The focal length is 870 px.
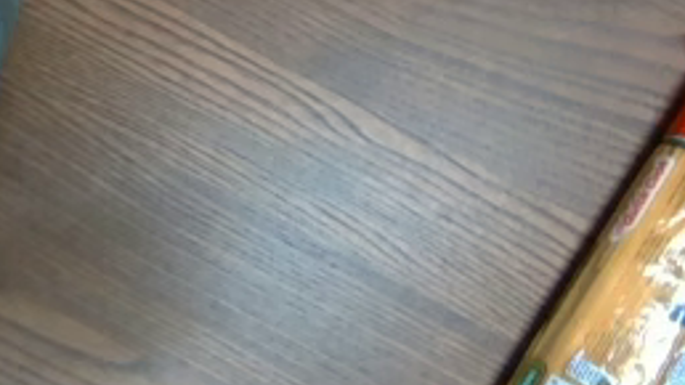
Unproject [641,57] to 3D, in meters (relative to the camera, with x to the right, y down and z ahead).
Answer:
(0.153, -0.072, 0.483)

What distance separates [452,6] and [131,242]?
205mm

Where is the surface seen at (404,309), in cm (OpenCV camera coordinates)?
(2.9, 5.9, 45.1)

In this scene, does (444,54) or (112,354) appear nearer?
(112,354)

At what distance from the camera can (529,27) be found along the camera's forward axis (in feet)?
1.54

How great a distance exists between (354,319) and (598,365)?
0.12m

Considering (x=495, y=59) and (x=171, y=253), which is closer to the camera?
(x=171, y=253)

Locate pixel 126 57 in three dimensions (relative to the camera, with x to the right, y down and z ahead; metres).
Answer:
(-0.109, -0.068, 0.421)

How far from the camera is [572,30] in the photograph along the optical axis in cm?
47.4

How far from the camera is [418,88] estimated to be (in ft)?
1.49

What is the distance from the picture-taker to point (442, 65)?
45.8 centimetres

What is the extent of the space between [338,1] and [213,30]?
66 millimetres

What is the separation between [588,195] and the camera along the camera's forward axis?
474 millimetres

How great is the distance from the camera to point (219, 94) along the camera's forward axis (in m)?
0.43

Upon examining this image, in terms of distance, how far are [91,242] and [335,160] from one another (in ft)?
0.43

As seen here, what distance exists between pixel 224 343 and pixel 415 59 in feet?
0.57

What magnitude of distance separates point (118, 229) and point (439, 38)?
0.19 metres

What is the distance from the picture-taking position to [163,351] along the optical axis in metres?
0.42

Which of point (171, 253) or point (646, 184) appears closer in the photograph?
point (171, 253)

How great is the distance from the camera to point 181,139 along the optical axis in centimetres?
42.7

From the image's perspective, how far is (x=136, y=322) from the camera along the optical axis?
0.42 m
